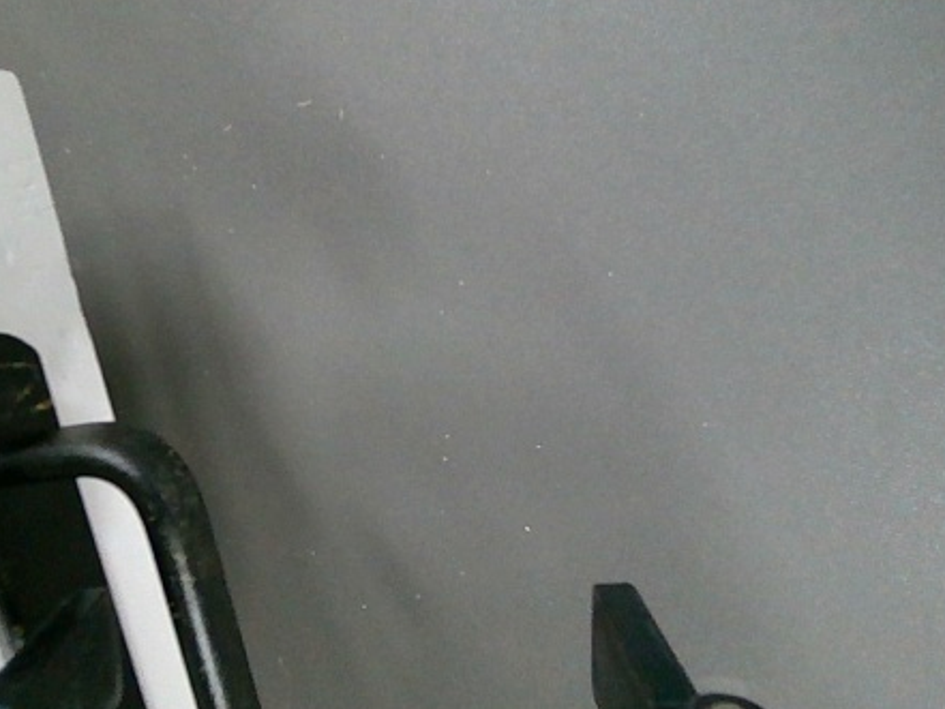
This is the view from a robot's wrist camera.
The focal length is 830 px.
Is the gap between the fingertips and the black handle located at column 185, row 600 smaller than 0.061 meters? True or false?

true

